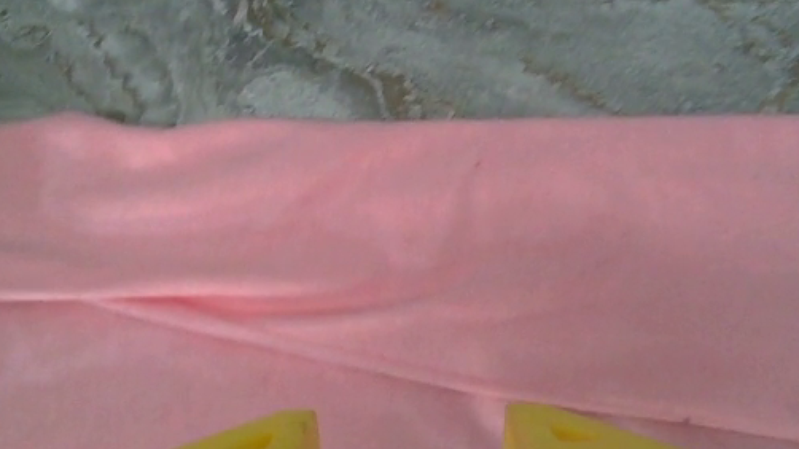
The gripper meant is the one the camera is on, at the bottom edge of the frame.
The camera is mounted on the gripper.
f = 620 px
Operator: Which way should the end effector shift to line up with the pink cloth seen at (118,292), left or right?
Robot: left
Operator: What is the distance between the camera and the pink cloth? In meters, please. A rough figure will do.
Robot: 0.21 meters
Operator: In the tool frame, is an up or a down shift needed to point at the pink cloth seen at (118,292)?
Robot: down
